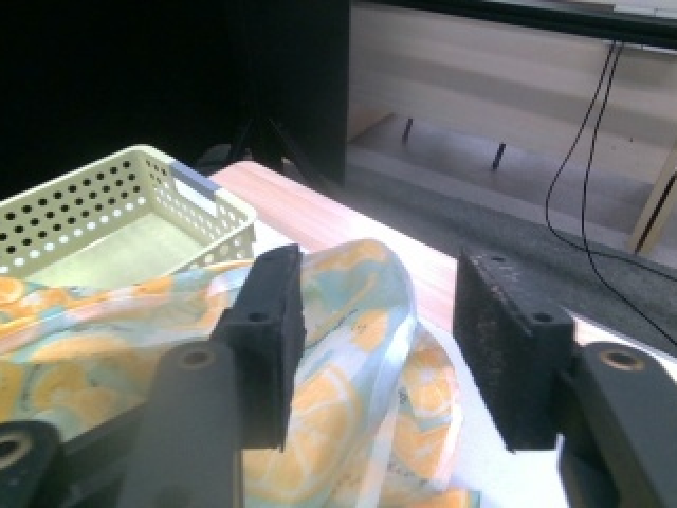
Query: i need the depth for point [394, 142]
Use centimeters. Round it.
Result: Point [394, 142] sits about 197 cm away.
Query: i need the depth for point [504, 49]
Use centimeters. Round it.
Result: About 127 cm.
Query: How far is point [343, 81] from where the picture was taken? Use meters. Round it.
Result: About 1.30 m.
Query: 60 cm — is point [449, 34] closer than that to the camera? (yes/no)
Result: no
